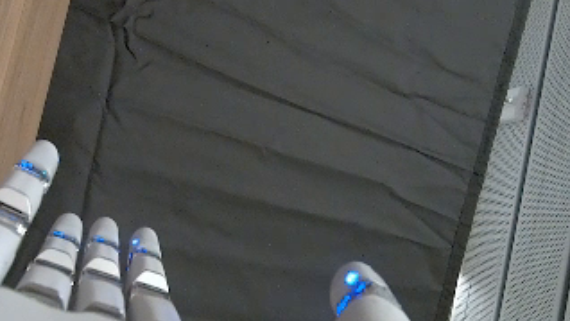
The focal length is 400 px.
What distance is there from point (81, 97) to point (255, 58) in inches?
12.10

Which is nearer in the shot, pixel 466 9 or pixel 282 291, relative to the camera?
pixel 282 291

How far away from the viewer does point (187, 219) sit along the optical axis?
635 mm

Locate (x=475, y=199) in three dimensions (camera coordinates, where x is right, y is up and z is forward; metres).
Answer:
(0.375, -0.084, 0.953)

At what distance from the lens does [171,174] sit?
624 millimetres

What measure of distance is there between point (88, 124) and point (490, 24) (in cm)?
82.5

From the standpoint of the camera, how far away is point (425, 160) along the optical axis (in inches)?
35.26

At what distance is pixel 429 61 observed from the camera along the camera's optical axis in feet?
2.989

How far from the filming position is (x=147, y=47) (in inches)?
24.34

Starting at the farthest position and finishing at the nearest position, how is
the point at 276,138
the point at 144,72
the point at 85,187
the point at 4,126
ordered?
the point at 276,138 > the point at 144,72 > the point at 85,187 > the point at 4,126

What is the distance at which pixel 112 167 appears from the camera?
56.9 centimetres

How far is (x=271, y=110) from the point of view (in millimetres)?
734

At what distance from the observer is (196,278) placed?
0.636 m

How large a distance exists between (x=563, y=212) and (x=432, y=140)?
3.078ft

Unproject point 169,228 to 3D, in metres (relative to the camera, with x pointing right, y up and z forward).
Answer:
(-0.187, -0.101, 0.616)

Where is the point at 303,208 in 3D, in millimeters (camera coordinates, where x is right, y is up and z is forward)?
(28, -83, 755)

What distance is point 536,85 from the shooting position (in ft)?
6.065

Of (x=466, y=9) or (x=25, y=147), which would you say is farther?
(x=466, y=9)

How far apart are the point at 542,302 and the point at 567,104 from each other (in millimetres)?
645

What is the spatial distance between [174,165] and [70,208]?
177 mm

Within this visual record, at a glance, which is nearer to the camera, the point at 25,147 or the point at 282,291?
the point at 25,147

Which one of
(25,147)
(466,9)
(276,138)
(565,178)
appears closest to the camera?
(25,147)

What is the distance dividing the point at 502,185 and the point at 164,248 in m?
1.539
